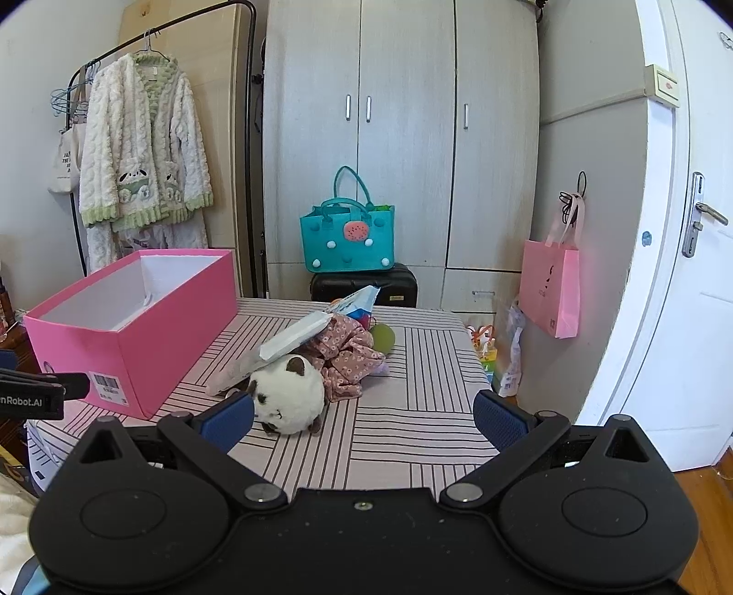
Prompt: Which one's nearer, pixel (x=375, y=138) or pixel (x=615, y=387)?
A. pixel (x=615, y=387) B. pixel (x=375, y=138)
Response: A

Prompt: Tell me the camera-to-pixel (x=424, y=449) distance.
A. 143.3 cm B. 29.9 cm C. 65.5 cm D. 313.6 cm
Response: B

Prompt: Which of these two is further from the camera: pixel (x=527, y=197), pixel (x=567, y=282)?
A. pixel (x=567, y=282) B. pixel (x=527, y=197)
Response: B

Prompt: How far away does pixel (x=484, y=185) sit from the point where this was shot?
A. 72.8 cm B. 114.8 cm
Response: B

